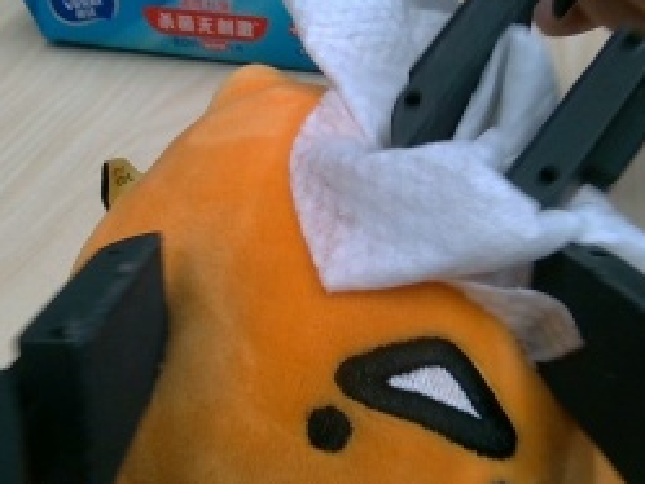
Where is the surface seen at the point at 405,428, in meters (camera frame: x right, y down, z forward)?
(0.012, 0.026, 0.080)

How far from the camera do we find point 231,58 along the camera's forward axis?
28.3 centimetres

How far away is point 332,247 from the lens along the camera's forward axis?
3.50 inches

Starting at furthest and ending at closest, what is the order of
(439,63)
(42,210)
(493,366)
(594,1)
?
(42,210), (594,1), (439,63), (493,366)

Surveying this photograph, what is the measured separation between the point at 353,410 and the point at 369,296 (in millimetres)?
17

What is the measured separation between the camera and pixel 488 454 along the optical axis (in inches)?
3.18

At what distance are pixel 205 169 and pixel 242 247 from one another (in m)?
0.02

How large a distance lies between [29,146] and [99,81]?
54mm

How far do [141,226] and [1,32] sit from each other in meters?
0.27

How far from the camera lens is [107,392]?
6.8 centimetres

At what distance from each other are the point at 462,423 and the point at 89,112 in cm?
23.8

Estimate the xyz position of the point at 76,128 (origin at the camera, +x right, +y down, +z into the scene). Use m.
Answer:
(-0.113, -0.052, 0.253)

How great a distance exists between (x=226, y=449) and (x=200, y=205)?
0.04 metres

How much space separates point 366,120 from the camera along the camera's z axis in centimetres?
11.5

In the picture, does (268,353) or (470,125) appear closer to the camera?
(268,353)

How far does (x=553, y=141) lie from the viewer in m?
0.10

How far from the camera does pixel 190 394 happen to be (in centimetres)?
8.5

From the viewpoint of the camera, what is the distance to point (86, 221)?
8.57 inches

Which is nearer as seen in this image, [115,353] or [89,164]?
[115,353]

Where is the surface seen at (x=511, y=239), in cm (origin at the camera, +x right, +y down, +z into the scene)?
(2.9, 0.0, 8.7)

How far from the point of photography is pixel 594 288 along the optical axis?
0.08 metres

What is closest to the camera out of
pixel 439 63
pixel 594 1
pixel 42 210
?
pixel 439 63

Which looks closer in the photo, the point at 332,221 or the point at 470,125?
the point at 332,221
